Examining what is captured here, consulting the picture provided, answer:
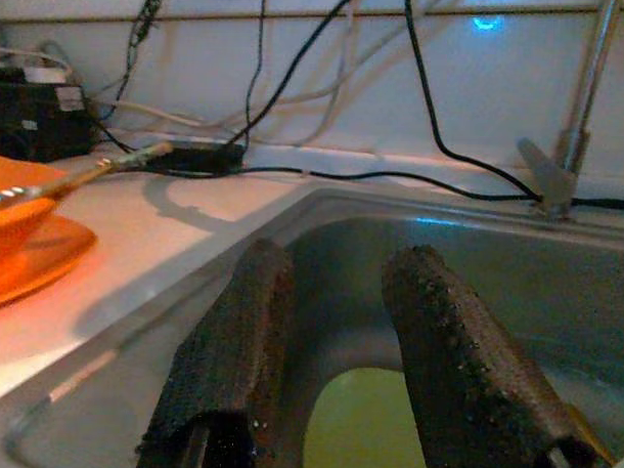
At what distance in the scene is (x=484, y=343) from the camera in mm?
65

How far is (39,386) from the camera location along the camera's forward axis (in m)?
0.196

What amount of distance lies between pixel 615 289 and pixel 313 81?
390mm

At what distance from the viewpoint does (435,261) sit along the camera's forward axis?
9.0 centimetres

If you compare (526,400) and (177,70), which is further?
(177,70)

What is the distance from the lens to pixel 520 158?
45.5 centimetres

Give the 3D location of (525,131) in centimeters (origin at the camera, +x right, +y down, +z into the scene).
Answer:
(23.2, -11.1, 44.0)

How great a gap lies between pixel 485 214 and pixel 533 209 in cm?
5.7

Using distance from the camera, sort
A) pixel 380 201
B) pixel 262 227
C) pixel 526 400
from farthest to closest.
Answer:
1. pixel 380 201
2. pixel 262 227
3. pixel 526 400

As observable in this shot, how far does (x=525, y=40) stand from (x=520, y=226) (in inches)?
7.46

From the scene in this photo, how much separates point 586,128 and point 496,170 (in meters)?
0.090

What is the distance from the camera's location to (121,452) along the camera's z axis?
0.544ft

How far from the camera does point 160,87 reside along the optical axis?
0.600 meters

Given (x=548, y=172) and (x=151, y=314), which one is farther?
(x=548, y=172)

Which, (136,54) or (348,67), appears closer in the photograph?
(348,67)

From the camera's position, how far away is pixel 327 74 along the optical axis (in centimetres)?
49.1

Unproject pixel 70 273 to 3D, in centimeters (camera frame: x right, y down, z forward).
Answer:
(-18.0, 2.9, 30.4)

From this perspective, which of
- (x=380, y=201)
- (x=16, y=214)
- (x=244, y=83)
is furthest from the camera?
(x=244, y=83)

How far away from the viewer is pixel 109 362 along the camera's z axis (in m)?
0.214

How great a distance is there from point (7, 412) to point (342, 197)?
0.354 m

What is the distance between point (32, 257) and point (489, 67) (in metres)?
0.463

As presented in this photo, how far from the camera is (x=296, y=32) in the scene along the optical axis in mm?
483

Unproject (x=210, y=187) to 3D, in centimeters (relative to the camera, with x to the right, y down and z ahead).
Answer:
(-12.5, -5.7, 50.4)
